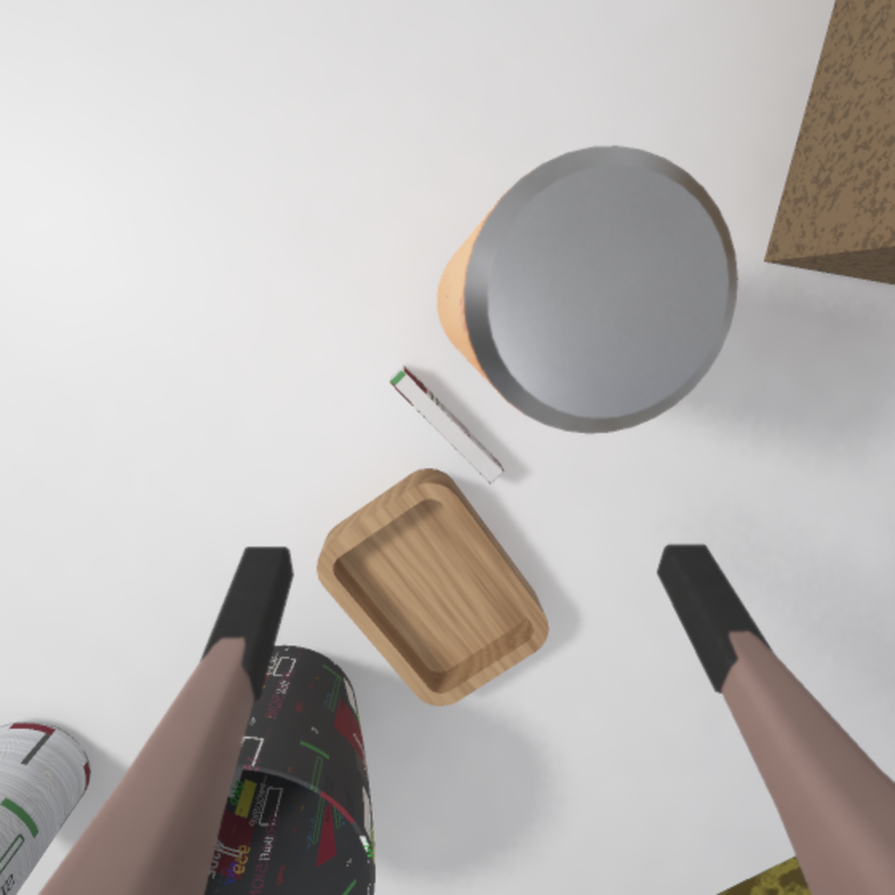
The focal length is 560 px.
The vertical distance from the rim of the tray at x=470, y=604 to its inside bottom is 0.015 m.
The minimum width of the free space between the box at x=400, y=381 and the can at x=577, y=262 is 0.020 m.
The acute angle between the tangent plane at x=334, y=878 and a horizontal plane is 81 deg.
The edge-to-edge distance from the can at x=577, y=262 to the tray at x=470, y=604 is 0.050 m.
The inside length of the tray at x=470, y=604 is 0.081 m.
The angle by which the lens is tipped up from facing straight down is 15 deg.
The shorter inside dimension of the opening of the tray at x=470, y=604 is 0.055 m.
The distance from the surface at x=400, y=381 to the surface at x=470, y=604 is 0.109 m.
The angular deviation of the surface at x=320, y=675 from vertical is 12 deg.
